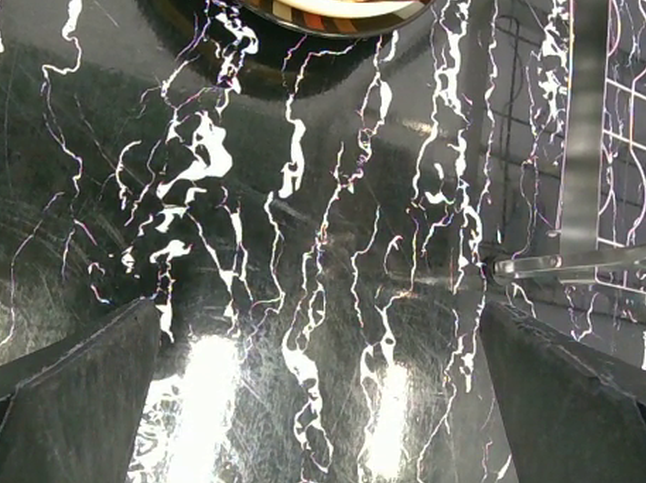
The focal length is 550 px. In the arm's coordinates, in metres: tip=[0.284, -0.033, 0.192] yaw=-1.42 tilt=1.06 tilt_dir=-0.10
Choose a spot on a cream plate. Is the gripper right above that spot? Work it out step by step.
Cream plate: pixel (306, 0)
Spot straight below the gripper: (193, 319)
Gap right in the image ≈ 0.045 m
Gap up in the image ≈ 0.180 m
Image right, in the arm's axes = (cos(yaw), sin(yaw)) = (cos(-1.42), sin(-1.42)) = (0.150, -0.989)
Image up, in the arm's axes = (-sin(yaw), cos(yaw)) = (0.989, 0.150)
Move = gap right · image right + gap up · image up = 0.045 · (0.150, -0.989) + 0.180 · (0.989, 0.150) = (0.185, -0.018) m
New position = tip + move = (0.284, -0.033) + (0.185, -0.018) = (0.469, -0.051) m
Length of the move = √(0.185² + (-0.018)²) = 0.186 m
Lined up (within 0.02 m)? 0.186 ≥ 0.02, so no
